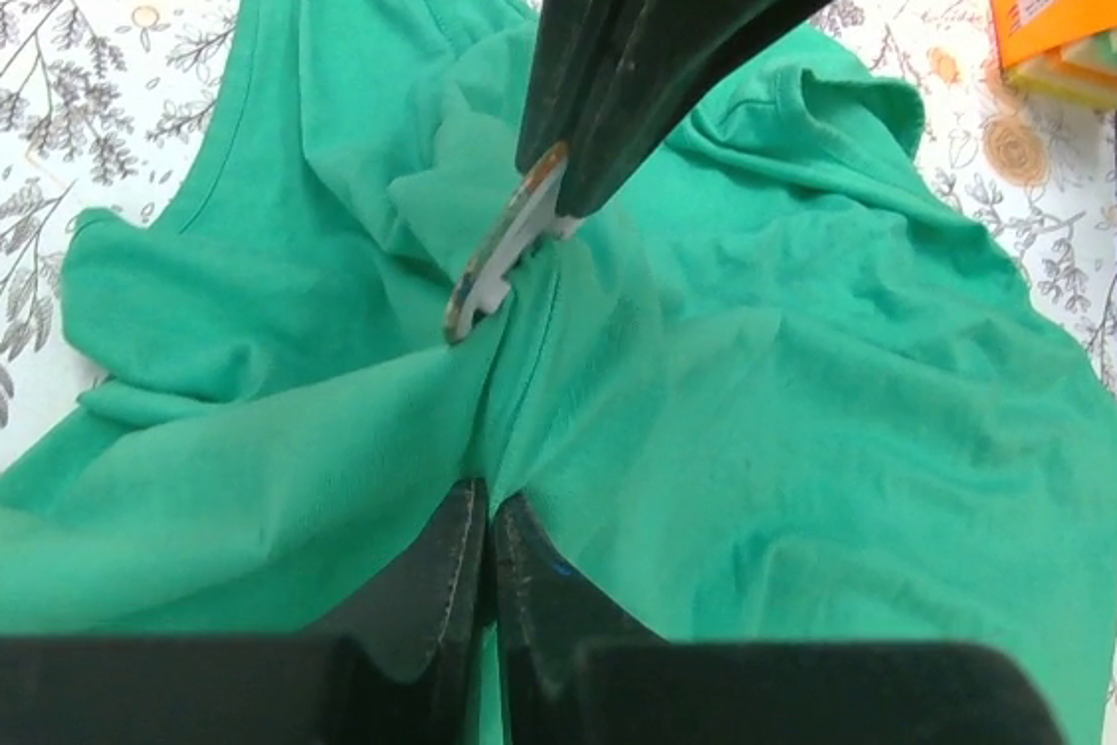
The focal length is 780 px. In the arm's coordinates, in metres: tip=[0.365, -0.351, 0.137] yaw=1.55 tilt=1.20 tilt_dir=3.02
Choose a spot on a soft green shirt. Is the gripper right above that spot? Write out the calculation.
Soft green shirt: at (783, 401)
Where the gripper would land: (407, 564)
Offset right in the image ≈ 0.139 m
Offset up in the image ≈ 0.064 m
Image right, in the arm's axes = (cos(yaw), sin(yaw)) = (cos(1.55), sin(1.55)) = (0.021, 1.000)
Image up, in the arm's axes = (-sin(yaw), cos(yaw)) = (-1.000, 0.021)
Move = offset right × image right + offset up × image up = 0.139 × (0.021, 1.000) + 0.064 × (-1.000, 0.021) = (-0.061, 0.140) m
New position = tip + move = (0.365, -0.351) + (-0.061, 0.140) = (0.304, -0.211) m
Distance to move = √((-0.061)² + 0.140²) = 0.153 m
Lined up (within 0.02 m)? 0.153 ≥ 0.02, so no
